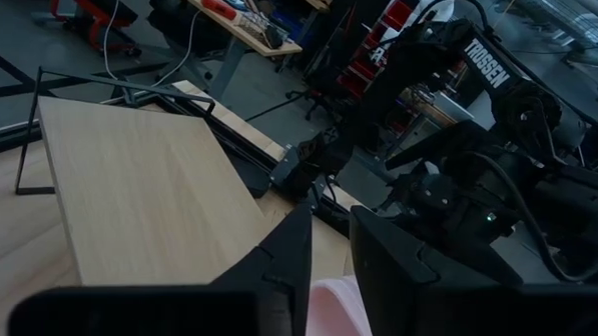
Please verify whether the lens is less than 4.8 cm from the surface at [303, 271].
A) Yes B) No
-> B
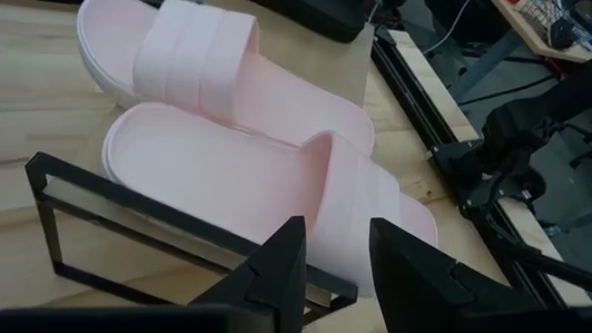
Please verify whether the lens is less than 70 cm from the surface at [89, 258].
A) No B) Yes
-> B
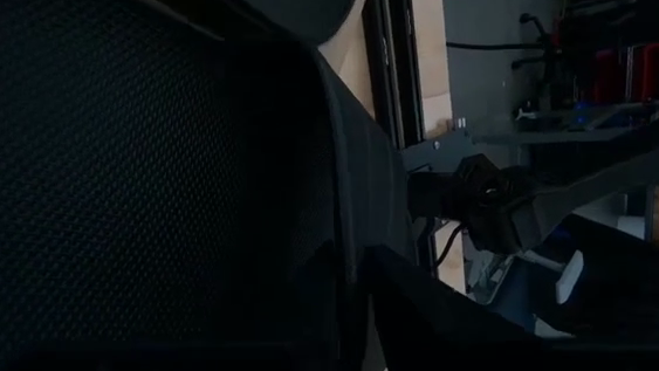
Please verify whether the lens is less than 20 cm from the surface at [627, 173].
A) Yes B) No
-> B
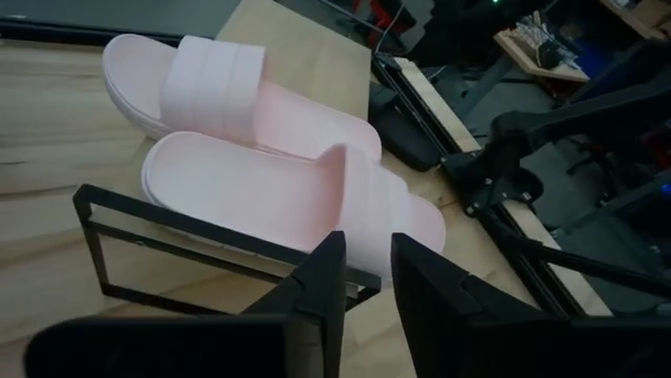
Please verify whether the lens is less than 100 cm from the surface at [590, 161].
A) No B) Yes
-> A
